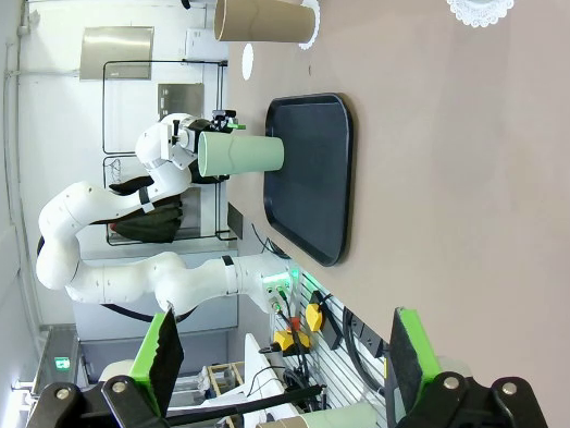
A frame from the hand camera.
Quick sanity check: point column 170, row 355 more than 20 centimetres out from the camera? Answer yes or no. No.
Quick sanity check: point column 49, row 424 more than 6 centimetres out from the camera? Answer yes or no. Yes.
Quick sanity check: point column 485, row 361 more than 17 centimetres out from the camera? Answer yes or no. Yes.
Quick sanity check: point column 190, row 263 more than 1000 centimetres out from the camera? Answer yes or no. No.
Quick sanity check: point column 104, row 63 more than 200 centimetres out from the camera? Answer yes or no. Yes.
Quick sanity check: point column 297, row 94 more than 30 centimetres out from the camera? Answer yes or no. Yes.
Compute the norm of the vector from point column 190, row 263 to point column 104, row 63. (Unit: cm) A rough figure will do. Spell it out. Two hundred forty-three centimetres.
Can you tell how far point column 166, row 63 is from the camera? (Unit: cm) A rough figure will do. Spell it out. Four hundred five centimetres.
